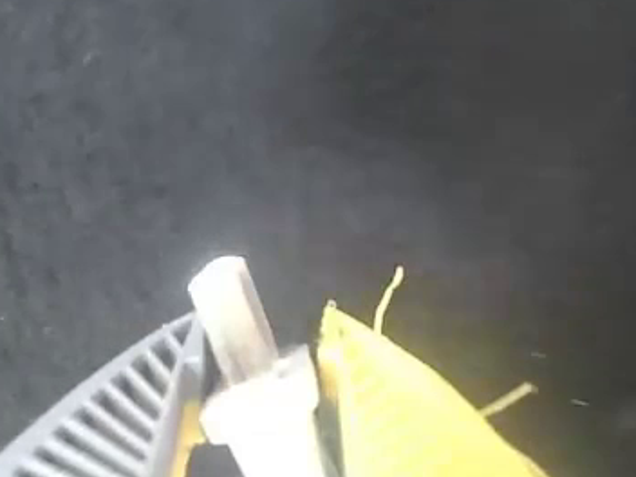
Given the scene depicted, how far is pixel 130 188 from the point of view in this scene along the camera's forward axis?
150 mm

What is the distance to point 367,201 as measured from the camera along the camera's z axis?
0.153m

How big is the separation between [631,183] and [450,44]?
0.146 ft

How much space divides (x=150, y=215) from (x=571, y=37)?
0.267 ft

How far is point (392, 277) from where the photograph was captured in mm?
160

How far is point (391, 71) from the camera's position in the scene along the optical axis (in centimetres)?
14.2

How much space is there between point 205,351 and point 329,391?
1.9 cm

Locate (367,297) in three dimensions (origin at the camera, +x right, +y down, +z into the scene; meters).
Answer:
(0.010, 0.012, 0.162)

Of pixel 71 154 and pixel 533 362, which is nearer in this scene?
pixel 71 154

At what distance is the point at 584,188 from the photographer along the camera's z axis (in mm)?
154

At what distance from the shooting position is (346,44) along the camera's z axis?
0.458ft

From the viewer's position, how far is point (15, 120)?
0.142m

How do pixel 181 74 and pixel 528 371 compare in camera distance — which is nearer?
pixel 181 74

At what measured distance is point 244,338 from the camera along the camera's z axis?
12.0cm

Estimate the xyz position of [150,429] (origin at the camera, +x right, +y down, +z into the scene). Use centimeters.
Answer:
(-2.0, 2.3, 10.1)

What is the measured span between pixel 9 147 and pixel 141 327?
0.043 m

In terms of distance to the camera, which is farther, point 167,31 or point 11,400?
point 11,400

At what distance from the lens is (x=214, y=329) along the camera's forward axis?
11.9 cm

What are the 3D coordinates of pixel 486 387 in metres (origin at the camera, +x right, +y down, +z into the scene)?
(0.035, 0.031, 0.172)

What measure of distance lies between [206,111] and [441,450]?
0.073 metres
